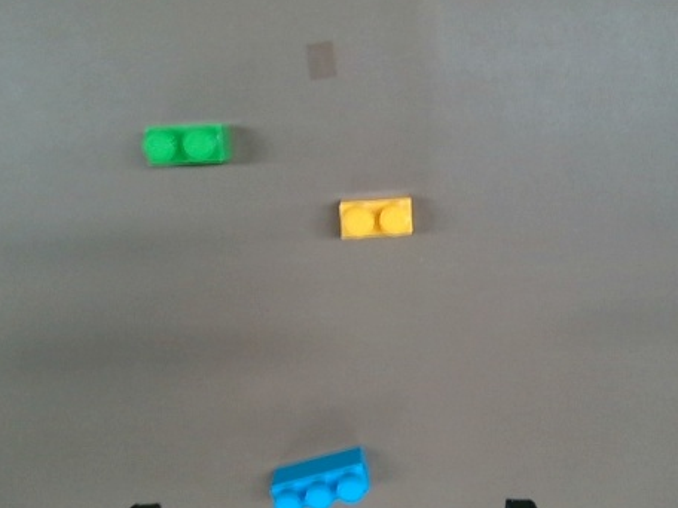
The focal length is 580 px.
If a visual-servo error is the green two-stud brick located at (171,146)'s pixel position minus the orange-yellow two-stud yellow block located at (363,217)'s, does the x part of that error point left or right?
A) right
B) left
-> B
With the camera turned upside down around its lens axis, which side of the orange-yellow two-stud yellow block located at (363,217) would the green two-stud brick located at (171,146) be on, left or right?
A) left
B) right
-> B
